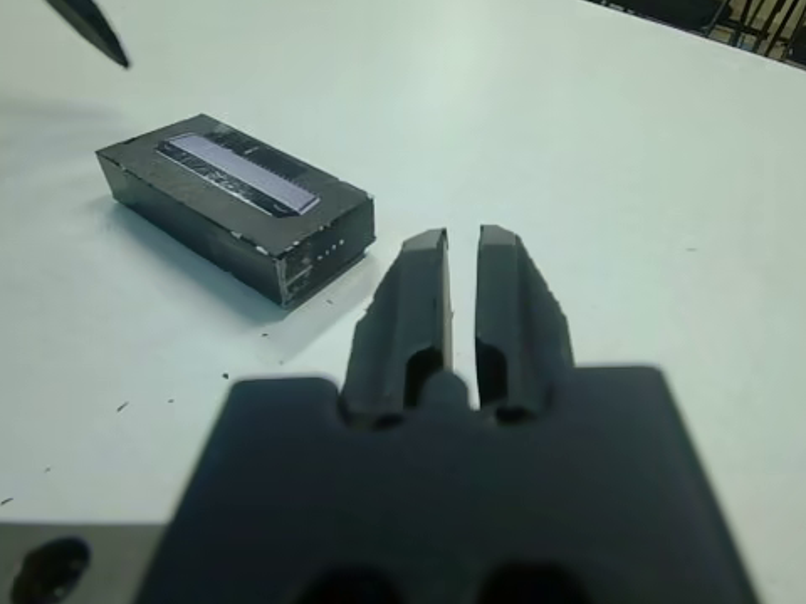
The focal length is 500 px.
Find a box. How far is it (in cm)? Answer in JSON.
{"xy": [266, 215], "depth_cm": 20.0}
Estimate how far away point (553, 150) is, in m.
0.329
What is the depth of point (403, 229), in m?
0.247
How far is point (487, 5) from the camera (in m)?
0.554
